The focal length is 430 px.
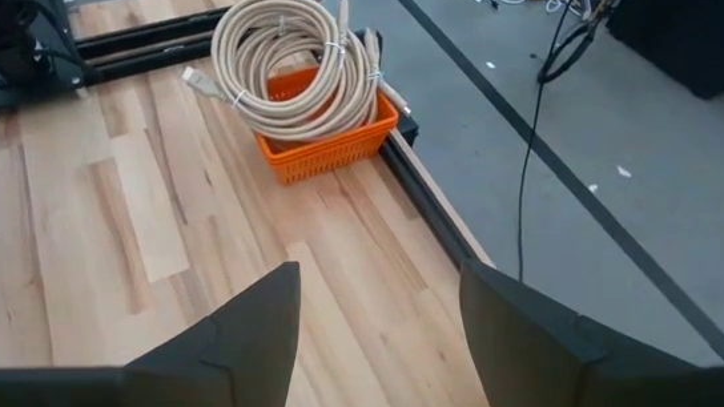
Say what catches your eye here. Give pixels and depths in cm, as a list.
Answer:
- orange basket (332,156): 48.2 cm

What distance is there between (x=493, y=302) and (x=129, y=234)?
446 mm

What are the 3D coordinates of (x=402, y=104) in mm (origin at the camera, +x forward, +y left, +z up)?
(489, -45, 111)

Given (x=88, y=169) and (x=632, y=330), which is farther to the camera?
(x=632, y=330)

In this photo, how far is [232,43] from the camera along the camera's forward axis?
0.436m

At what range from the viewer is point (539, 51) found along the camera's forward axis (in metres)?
2.061

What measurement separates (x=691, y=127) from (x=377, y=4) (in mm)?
1501

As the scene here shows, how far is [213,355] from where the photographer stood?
59 millimetres

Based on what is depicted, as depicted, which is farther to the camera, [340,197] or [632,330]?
[632,330]

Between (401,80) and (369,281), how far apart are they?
60.66 inches

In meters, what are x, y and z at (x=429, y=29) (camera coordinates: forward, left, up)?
(2.062, -0.317, 0.824)

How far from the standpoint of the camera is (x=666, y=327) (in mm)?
1366

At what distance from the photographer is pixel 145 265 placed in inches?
16.80

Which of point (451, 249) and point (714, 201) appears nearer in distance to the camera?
point (451, 249)

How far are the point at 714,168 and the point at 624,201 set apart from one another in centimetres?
47.1

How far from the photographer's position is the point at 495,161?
166.0cm

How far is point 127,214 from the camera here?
0.456 meters

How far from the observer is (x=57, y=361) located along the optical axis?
0.370m
